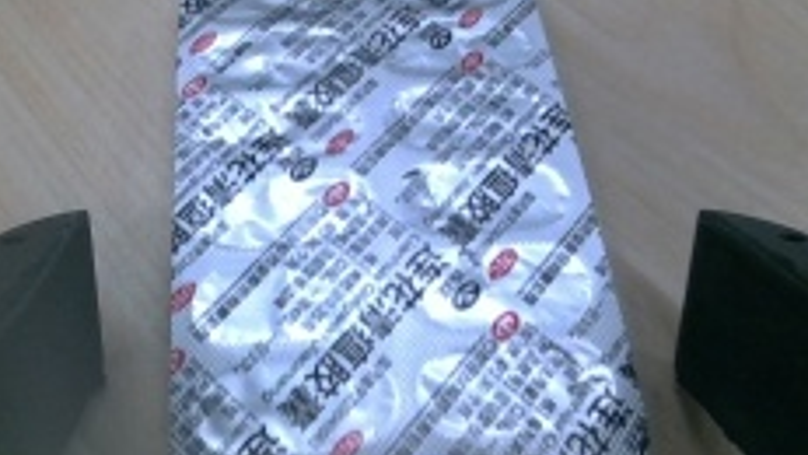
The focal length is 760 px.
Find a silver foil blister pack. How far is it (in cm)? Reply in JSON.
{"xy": [400, 372], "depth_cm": 9.8}
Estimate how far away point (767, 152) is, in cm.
12.0
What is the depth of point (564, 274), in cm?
10.3
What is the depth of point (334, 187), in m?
0.110
